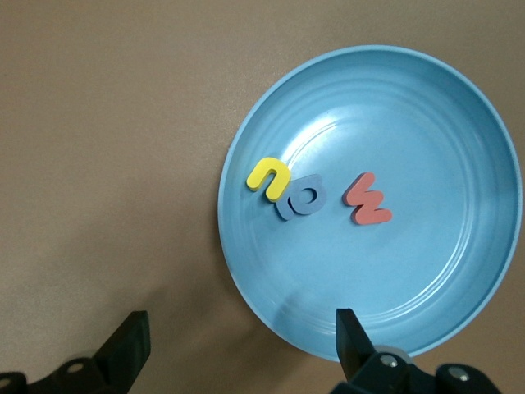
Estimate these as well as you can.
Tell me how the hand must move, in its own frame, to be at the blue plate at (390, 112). Right: 9.6 cm / up: 11.1 cm / forward: 6.0 cm.
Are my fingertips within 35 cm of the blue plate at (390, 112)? Yes.
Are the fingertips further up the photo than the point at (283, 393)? Yes.
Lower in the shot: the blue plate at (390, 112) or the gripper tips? The gripper tips.
